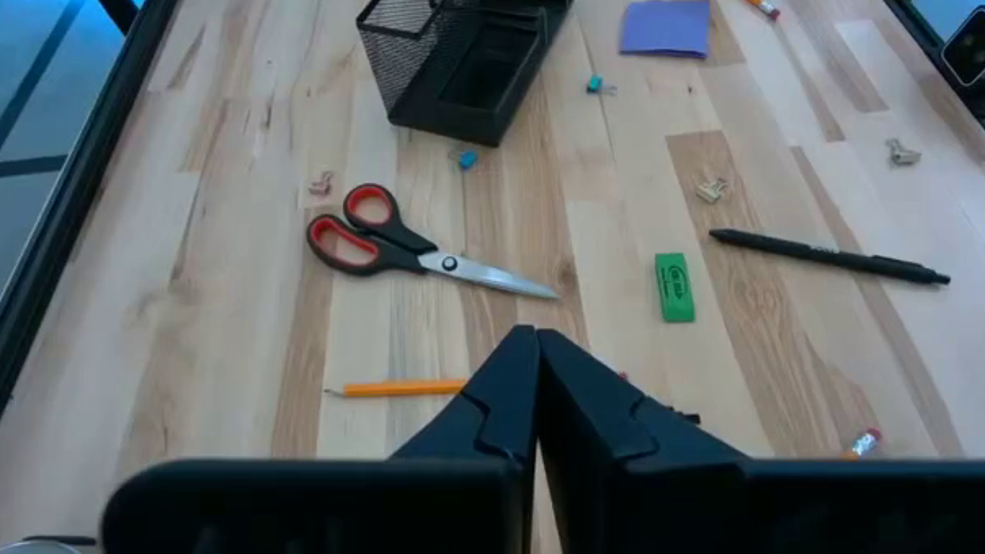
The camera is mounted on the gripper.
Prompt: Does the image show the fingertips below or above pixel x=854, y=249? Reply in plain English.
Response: The fingertips appear below pixel x=854, y=249 in the image.

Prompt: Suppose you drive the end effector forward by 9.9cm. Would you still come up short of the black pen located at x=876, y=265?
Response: yes

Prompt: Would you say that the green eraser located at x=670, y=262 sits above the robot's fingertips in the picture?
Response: Yes.

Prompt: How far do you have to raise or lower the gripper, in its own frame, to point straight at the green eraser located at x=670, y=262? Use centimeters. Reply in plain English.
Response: The gripper's vertical error to the green eraser located at x=670, y=262, expressed in its own frame, is 6.6cm down.

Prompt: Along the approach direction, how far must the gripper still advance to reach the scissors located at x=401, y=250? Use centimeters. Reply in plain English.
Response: The fingertips would draw level with the scissors located at x=401, y=250 after a forward move of 27.1cm.

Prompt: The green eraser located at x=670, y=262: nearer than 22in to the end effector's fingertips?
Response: yes

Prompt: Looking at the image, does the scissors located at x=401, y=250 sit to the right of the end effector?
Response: no

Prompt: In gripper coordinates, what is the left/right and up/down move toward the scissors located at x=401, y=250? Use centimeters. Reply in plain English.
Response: The alignment correction needed for the scissors located at x=401, y=250 in the gripper's own frame is 7.6cm left and 6.8cm down.

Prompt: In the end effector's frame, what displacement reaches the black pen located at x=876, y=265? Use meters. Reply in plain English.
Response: The fingertips will meet the black pen located at x=876, y=265 after a gripper-frame move of 0.242m right, 0.062m down and 0.226m forward.

